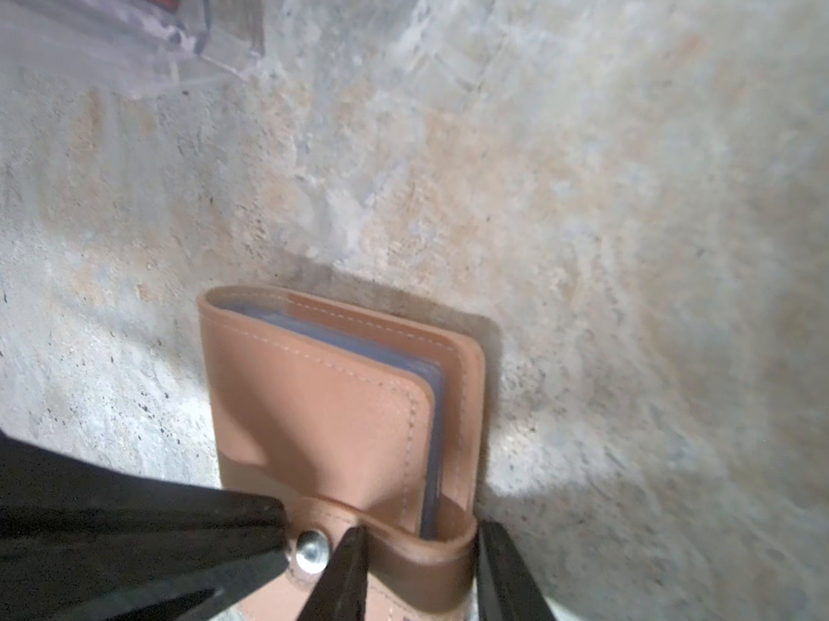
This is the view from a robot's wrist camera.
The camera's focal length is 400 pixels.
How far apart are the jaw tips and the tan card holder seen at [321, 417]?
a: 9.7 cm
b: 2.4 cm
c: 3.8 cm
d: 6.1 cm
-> c: 3.8 cm
